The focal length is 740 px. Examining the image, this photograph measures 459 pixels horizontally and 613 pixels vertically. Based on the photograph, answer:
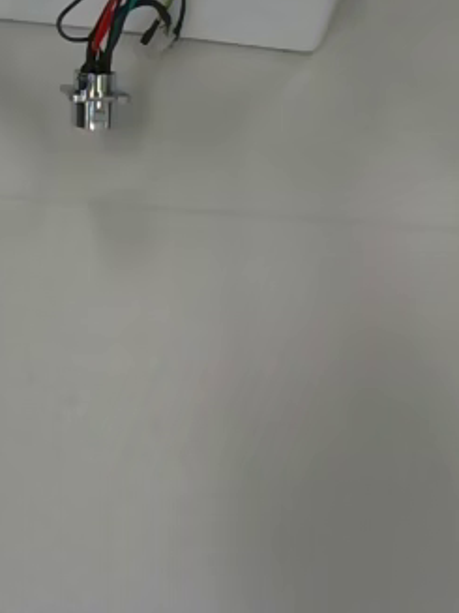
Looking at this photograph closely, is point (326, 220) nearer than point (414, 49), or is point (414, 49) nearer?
point (326, 220)

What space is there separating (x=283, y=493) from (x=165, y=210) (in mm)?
180

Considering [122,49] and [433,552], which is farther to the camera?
[122,49]

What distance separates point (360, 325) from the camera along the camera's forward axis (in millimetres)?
433

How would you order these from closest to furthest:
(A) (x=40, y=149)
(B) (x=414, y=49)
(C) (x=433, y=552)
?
(C) (x=433, y=552) → (A) (x=40, y=149) → (B) (x=414, y=49)

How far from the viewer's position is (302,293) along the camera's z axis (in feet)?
1.436

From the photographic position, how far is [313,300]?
43.6 centimetres

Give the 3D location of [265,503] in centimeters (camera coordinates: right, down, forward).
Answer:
(1.9, 9.9, 38.3)

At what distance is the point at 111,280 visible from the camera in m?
0.426

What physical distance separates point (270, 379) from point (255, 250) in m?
0.082

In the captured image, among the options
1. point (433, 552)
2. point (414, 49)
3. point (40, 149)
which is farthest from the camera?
point (414, 49)

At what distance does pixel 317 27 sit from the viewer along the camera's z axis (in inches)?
18.60

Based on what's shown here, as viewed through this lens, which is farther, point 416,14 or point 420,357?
point 416,14

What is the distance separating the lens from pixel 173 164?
0.465 meters

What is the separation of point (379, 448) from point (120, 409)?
14.0cm

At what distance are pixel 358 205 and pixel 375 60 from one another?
13.5 cm

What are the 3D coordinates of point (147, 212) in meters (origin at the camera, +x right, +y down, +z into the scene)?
(-0.049, -0.057, 0.447)

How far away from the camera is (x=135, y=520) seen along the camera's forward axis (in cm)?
37.2

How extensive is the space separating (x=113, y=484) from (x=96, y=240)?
0.140m

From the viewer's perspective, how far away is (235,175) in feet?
1.535

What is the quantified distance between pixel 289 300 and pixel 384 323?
0.059m

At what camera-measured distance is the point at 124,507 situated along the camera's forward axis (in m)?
0.375

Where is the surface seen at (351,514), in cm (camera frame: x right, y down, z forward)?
(6.3, 10.7, 38.6)
